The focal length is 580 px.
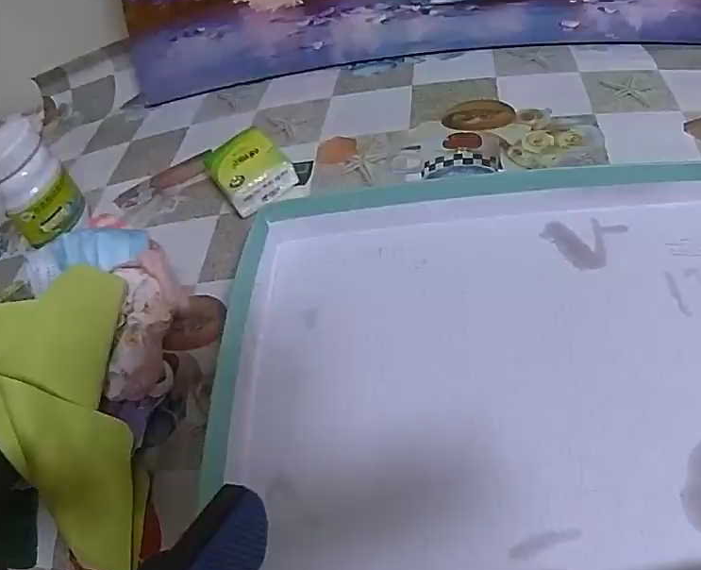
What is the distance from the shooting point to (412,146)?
1.298 feet

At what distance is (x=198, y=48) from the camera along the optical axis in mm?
506

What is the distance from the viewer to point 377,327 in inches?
11.94

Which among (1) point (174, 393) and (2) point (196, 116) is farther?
(2) point (196, 116)

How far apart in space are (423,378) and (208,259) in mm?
175

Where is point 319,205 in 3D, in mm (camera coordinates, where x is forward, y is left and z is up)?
(343, 19, 47)

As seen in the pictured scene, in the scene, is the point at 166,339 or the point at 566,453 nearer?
the point at 566,453

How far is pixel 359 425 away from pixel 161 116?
391mm

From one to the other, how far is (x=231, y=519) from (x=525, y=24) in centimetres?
46.8

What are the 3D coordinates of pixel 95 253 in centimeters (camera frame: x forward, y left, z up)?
(31.9, 15.2, 2.0)

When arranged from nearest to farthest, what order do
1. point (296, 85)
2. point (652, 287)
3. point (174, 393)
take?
point (652, 287), point (174, 393), point (296, 85)

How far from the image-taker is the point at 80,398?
0.260m

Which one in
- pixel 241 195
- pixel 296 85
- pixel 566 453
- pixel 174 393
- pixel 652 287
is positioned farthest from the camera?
pixel 296 85

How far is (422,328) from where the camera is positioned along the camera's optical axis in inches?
11.66

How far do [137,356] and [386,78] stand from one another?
30.4 centimetres

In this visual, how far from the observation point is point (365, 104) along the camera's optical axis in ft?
1.461

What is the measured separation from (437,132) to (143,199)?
23.5 cm

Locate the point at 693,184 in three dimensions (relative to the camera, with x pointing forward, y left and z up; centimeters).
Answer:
(29.7, -20.0, 6.3)

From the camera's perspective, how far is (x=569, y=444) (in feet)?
0.775

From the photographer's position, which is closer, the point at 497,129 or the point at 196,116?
the point at 497,129

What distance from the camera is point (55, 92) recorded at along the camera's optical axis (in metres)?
0.604

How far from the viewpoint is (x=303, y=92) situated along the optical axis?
1.585ft
